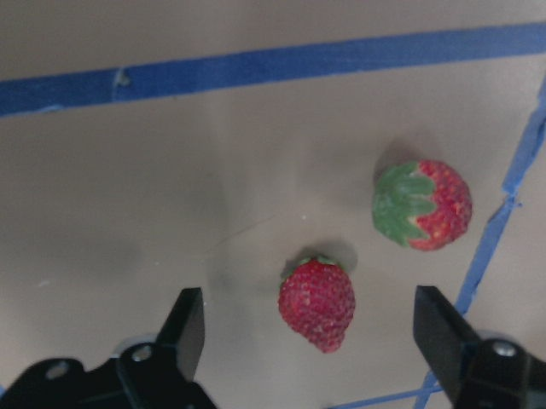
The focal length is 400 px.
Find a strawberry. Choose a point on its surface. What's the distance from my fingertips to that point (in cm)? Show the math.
Where the fingertips would meet: pixel (308, 300), depth ≈ 15.9 cm
Strawberry: pixel (421, 199), depth ≈ 12.7 cm
Forward = object depth - fingertip depth = 12.7 - 15.9 = -3.2 cm
Right of the fingertips ≈ 3.4 cm
Down from the fingertips ≈ -4.0 cm
Total distance = sqrt(forward^2 + right^2 + down^2) = sqrt((-3.2)^2 + 3.4^2 + (-4.0)^2) = 6.1 cm
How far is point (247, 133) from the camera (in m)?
0.125
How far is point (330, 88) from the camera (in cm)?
12.0
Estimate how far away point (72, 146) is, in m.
0.118
